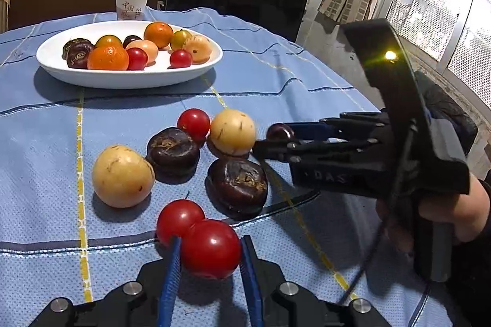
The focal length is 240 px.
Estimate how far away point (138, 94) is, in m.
0.24
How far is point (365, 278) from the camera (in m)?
0.15
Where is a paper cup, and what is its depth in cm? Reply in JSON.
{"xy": [130, 2], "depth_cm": 36.1}
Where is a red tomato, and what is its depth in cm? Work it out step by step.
Pixel: (209, 246)
Endpoints: (180, 247), (240, 250)
Size in the image = √((240 - 180)² + (250 - 247)²) = 60 px
Real size ≈ 2.8 cm
Distance = focal length × real size / size in the image = 240 × 2.8 / 60 = 11.2 cm
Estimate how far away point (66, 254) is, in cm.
12.3
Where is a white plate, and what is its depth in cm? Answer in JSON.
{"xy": [157, 75], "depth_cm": 21.4}
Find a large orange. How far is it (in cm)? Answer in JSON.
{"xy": [108, 57], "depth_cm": 20.9}
